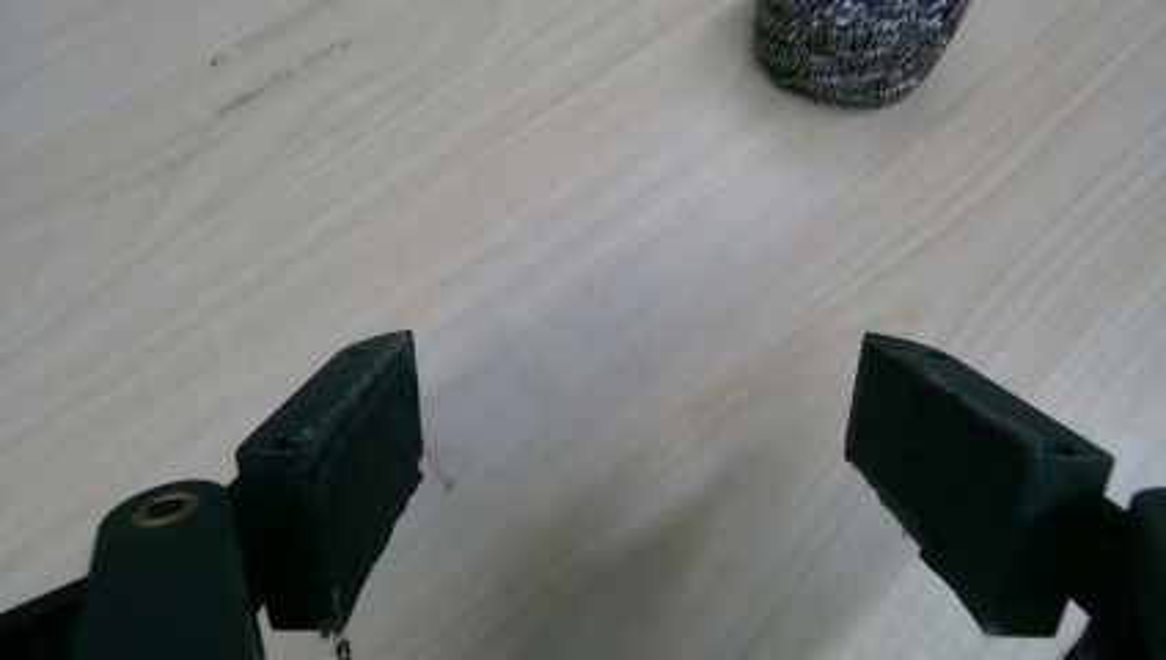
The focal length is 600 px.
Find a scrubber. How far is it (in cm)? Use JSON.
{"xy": [856, 48], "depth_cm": 16.1}
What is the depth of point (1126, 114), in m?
0.176
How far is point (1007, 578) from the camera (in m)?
0.069
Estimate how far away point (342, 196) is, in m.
0.182
